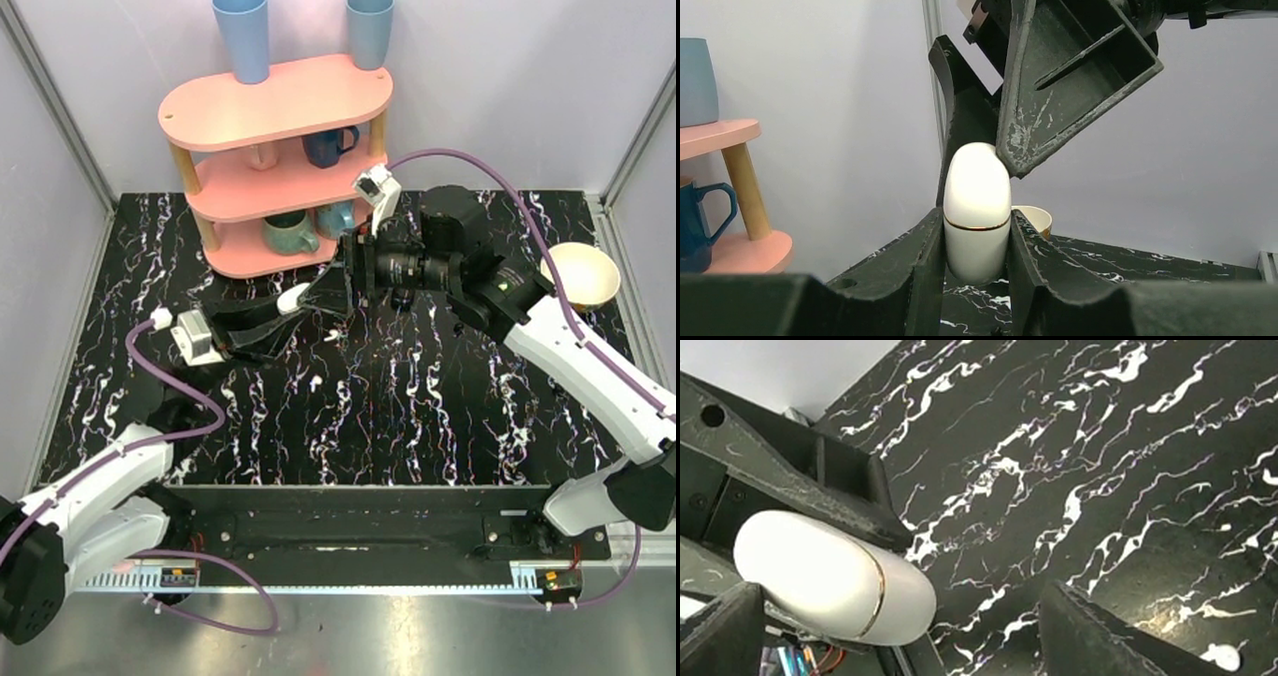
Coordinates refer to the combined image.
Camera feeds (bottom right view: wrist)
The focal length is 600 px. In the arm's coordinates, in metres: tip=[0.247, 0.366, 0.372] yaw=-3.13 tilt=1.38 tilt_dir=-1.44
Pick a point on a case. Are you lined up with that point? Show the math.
Case: pixel (831, 580)
Spot straight below the gripper: (900, 589)
Error right in the picture ~ -0.009 m
Error up in the picture ~ 0.000 m
Picture right, in the arm's axes = (cos(yaw), sin(yaw)) = (cos(-3.13), sin(-3.13)) = (-1.000, -0.012)
Picture up, in the arm's axes = (-sin(yaw), cos(yaw)) = (0.012, -1.000)
Move = error right * picture right + error up * picture up = -0.009 * (-1.000, -0.012) + 0.000 * (0.012, -1.000) = (0.009, 0.000) m
Goal = tip + move = (0.247, 0.366) + (0.009, 0.000) = (0.256, 0.366) m
Distance to move = sqrt(0.009**2 + 0.000**2) = 0.009 m
Lined up (within 0.02 m)? 0.009 < 0.02, so yes
